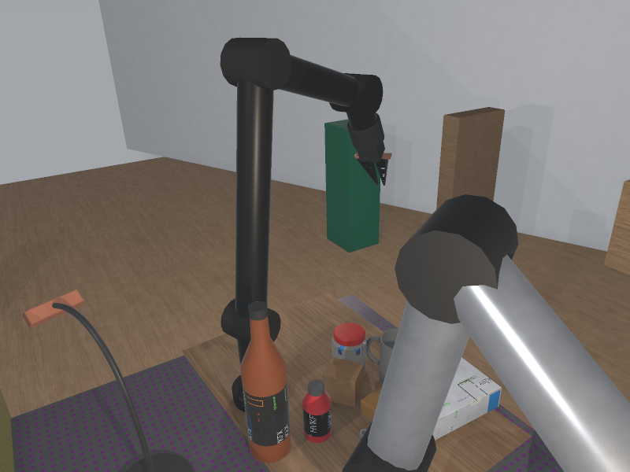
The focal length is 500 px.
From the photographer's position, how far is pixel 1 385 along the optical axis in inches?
80.95

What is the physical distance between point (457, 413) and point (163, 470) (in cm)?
52.9

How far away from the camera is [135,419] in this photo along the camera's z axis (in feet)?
2.542

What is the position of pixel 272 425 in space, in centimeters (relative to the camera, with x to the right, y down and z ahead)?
(-7.3, 32.2, 84.4)

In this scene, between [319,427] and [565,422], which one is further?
[319,427]

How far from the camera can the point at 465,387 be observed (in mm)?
964

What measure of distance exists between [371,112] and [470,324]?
65.5 cm

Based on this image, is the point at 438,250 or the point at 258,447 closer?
the point at 438,250

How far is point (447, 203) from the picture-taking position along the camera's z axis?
0.516 metres

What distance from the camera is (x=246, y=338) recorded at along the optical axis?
90.9 cm

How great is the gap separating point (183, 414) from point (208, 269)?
6.459ft

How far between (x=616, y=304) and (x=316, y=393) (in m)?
2.173

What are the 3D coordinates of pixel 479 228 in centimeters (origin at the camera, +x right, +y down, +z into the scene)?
(15.0, -0.7, 45.2)

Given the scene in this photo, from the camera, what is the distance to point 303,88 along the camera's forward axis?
0.870m

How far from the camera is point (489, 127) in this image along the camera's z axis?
7.967 feet

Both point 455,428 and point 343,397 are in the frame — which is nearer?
point 455,428

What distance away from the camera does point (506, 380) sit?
41.8 cm
